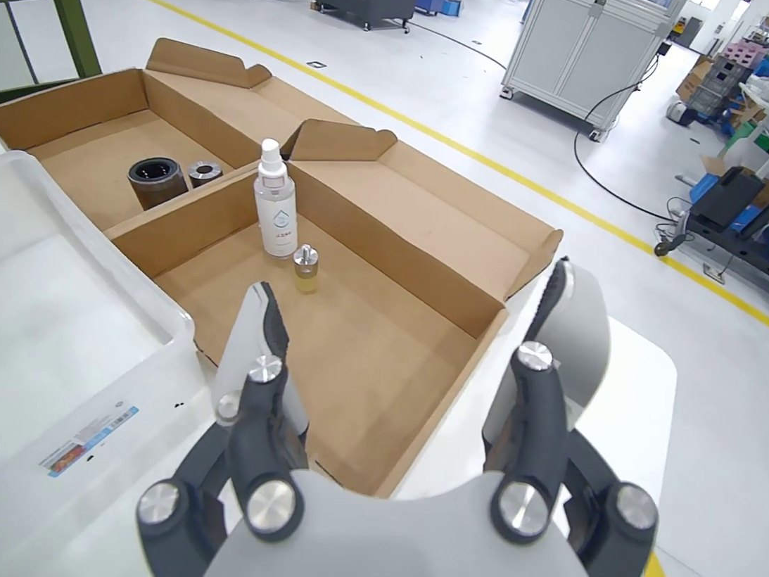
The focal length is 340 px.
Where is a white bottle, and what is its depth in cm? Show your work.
Position in the image: (275, 190)
Endpoints: (256, 199), (294, 197)
Size in the image = √((294 − 256)² + (199 − 197)²) = 38 px
Physical size ≈ 3.8 cm
Depth = focal length × physical size ÷ size in the image = 340 × 3.8 ÷ 38 = 34.0 cm
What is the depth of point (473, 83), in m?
2.845
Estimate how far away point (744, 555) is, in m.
0.822
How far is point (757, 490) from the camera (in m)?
0.958
